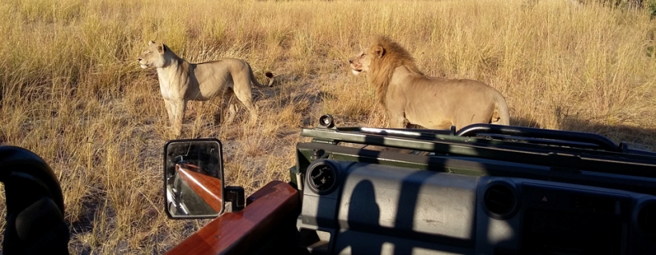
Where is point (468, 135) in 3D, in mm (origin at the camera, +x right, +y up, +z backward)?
(606, -35, -2574)

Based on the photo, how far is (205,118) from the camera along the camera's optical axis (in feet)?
24.4

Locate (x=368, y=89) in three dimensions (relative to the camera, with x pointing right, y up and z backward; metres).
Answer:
(0.54, 0.51, -8.02)

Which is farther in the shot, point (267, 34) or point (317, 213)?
point (267, 34)

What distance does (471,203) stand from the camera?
1.69 m

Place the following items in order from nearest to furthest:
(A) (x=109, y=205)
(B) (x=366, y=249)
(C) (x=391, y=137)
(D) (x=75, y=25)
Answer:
1. (B) (x=366, y=249)
2. (C) (x=391, y=137)
3. (A) (x=109, y=205)
4. (D) (x=75, y=25)

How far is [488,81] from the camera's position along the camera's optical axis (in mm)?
8508

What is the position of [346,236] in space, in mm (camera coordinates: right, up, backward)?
(58, -337, -1846)

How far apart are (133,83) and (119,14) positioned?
3.69m

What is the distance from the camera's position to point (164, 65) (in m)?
6.87

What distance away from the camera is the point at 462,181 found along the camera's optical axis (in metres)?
1.76

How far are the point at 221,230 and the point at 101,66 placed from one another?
7113 mm

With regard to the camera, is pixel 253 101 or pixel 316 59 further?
pixel 316 59

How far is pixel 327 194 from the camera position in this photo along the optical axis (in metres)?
1.87

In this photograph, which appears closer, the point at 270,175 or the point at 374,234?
the point at 374,234

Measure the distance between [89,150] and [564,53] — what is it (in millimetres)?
7414

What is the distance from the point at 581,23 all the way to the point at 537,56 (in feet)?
7.31

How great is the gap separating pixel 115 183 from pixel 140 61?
2.48 m

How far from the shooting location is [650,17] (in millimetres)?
12250

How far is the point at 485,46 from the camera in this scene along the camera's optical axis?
9359 mm

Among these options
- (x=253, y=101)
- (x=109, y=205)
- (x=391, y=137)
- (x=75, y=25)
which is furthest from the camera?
(x=75, y=25)

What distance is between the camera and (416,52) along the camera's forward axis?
33.0ft

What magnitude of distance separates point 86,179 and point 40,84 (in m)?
3.07
